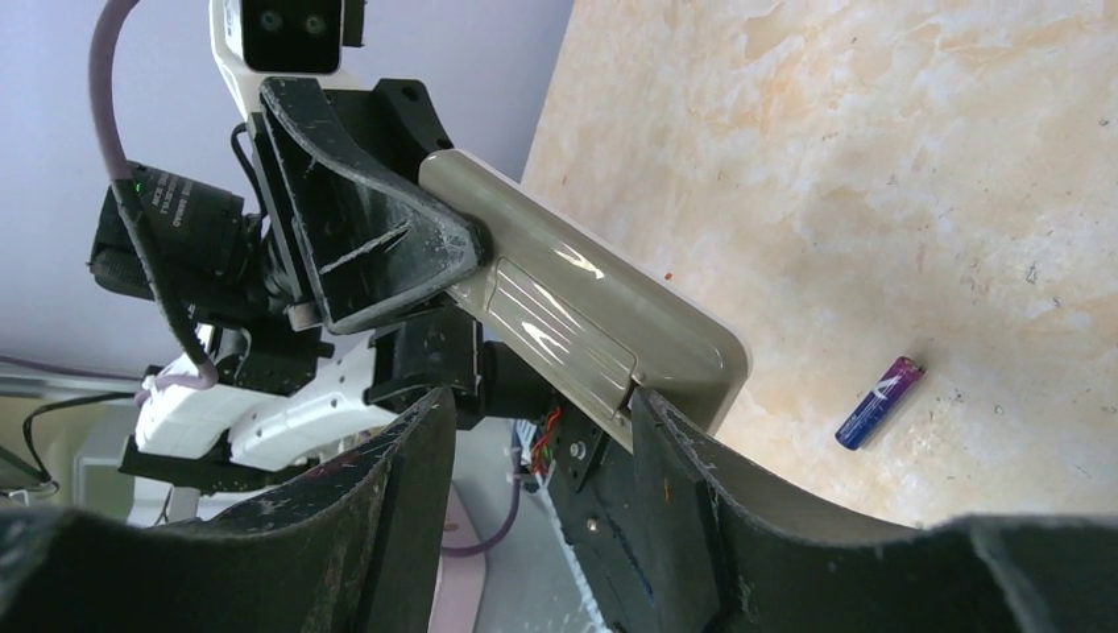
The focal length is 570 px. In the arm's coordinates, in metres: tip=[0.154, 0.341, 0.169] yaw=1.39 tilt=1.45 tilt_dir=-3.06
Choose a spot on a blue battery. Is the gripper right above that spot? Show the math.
Blue battery: pixel (902, 376)
Where the gripper would land: (919, 450)
Gap right in the image ~ 0.007 m, after correcting for the viewing angle (in raw pixels, the point is left of the landing spot)
Gap up in the image ~ 0.026 m
Image right, in the arm's axes = (cos(yaw), sin(yaw)) = (cos(1.39), sin(1.39)) = (0.180, 0.984)
Image up, in the arm's axes = (-sin(yaw), cos(yaw)) = (-0.984, 0.180)
Move = gap right * image right + gap up * image up = 0.007 * (0.180, 0.984) + 0.026 * (-0.984, 0.180) = (-0.024, 0.012) m
Target = tip + move = (0.154, 0.341) + (-0.024, 0.012) = (0.130, 0.353) m
Distance to move = sqrt((-0.024)**2 + 0.012**2) = 0.027 m
Lined up (within 0.02 m)? 0.027 >= 0.02, so no
